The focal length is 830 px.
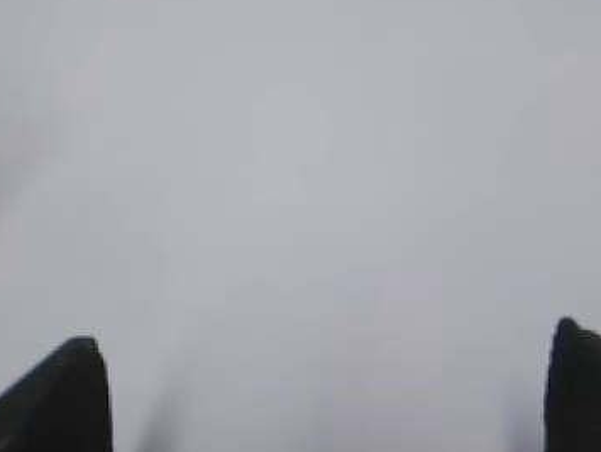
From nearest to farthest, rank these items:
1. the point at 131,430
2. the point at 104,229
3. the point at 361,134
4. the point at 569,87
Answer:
1. the point at 131,430
2. the point at 104,229
3. the point at 361,134
4. the point at 569,87

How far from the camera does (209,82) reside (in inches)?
10.03

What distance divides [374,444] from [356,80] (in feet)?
0.438

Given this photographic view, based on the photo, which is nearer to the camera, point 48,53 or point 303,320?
point 303,320

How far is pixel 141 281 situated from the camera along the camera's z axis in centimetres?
19.0

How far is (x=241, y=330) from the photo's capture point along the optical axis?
0.179 m

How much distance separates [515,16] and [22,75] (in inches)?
6.73

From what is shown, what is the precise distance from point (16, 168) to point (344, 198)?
8.5 cm

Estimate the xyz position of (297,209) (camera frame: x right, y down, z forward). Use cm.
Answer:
(-0.1, -0.4, 21.1)

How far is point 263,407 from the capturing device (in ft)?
0.540

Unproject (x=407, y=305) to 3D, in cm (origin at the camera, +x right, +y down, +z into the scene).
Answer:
(2.4, 1.8, 18.7)

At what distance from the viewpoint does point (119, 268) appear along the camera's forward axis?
0.193 meters

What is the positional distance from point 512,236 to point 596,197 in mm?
32

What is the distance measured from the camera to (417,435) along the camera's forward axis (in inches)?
6.33

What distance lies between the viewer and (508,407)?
0.167 metres

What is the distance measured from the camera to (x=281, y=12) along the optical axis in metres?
0.292

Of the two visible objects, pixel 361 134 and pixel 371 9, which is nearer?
pixel 361 134

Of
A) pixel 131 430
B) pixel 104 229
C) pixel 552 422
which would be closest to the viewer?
pixel 552 422

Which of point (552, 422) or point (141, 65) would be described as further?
point (141, 65)

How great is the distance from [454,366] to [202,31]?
156 millimetres

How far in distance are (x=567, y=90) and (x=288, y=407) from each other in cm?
15.3

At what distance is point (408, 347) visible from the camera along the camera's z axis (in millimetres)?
177

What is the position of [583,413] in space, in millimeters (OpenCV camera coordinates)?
(36, 24, 106)
